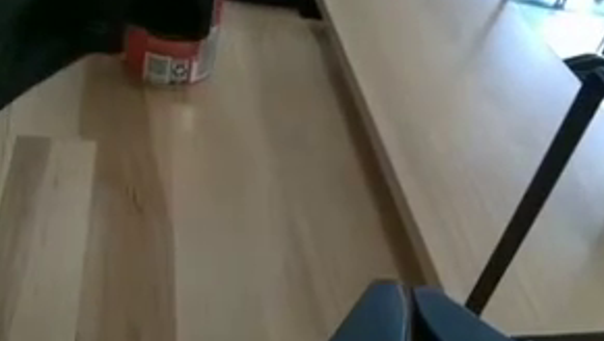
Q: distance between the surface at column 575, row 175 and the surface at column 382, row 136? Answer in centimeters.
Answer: 12.6cm
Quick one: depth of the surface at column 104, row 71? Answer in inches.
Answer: 18.8in
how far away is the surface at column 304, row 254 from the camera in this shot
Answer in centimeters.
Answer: 37.4cm
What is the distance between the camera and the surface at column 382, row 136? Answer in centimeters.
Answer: 40.4cm
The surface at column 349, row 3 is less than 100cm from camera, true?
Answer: Yep
